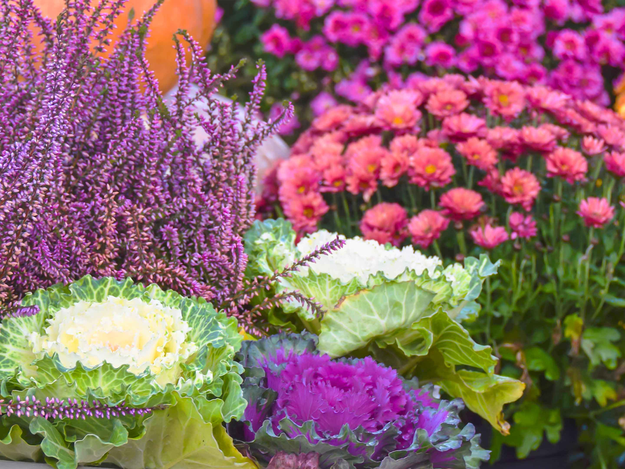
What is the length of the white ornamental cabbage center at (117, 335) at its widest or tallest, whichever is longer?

~125 millimetres

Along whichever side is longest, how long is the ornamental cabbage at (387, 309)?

~270 millimetres

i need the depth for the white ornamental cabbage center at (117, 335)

~724 millimetres

